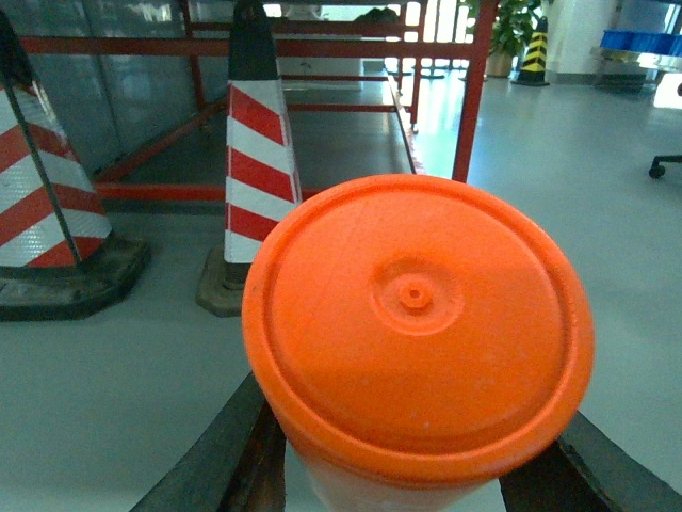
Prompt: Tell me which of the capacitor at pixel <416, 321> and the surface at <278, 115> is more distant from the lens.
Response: The surface at <278, 115> is further away.

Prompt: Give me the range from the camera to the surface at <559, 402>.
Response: Roughly 6 cm from the viewpoint.

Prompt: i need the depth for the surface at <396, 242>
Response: Depth: 6 cm.

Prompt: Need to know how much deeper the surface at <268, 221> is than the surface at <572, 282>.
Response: 97 cm behind.

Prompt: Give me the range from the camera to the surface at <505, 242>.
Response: The depth is 6 cm.

